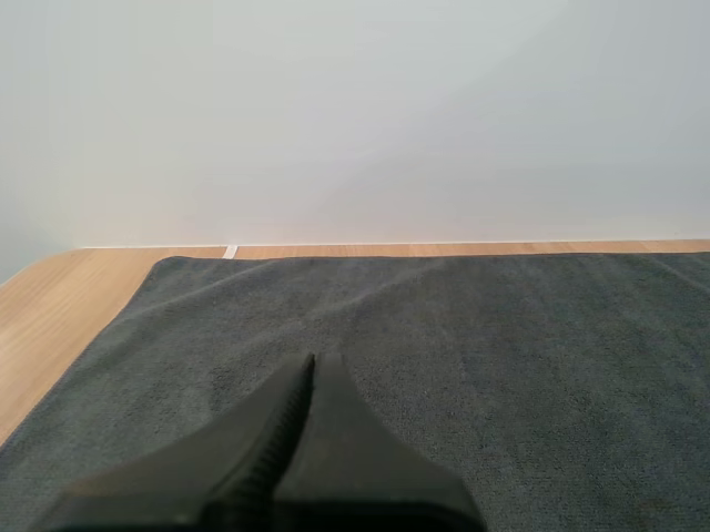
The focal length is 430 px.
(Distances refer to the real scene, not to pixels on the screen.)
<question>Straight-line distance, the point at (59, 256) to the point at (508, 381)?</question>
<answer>roughly 488 millimetres</answer>
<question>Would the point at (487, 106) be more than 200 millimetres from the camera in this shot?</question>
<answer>yes</answer>
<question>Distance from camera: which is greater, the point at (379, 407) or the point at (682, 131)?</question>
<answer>the point at (682, 131)</answer>
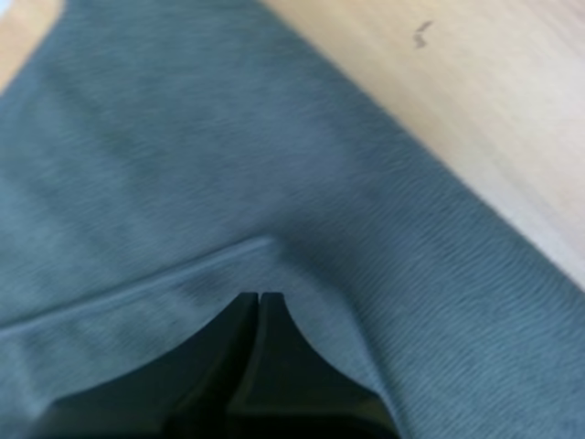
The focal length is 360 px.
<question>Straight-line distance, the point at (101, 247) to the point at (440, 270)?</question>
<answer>roughly 143 millimetres</answer>
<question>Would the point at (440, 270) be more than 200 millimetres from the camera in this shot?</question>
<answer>no</answer>
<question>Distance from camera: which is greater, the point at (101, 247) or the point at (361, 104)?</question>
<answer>the point at (101, 247)</answer>
